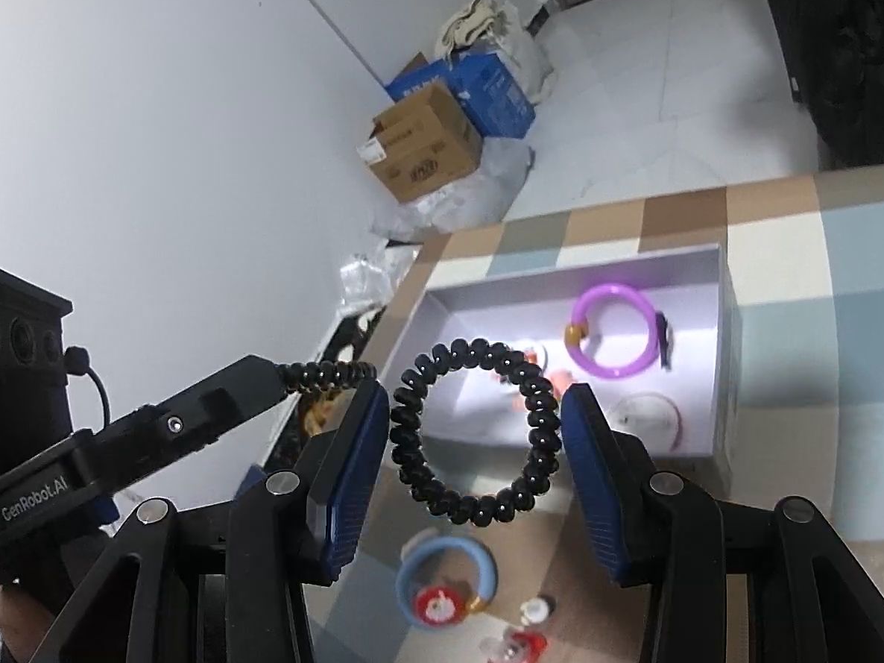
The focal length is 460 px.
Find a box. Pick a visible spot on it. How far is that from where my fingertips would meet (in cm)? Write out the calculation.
Where the fingertips would meet: pixel (480, 401), depth ~ 12.9 cm
Box: pixel (425, 145), depth ~ 114.0 cm
Forward = object depth - fingertip depth = 114.0 - 12.9 = 101.1 cm
Right of the fingertips ~ -13.4 cm
Down from the fingertips ~ -36.8 cm
Straight-line distance = sqrt(forward**2 + right**2 + down**2) = sqrt(101.1**2 + (-13.4)**2 + (-36.8)**2) = 108.4 cm
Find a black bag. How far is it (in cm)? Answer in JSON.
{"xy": [830, 23], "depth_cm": 25.9}
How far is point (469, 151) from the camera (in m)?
1.164
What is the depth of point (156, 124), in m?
0.816
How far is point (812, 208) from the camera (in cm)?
22.3
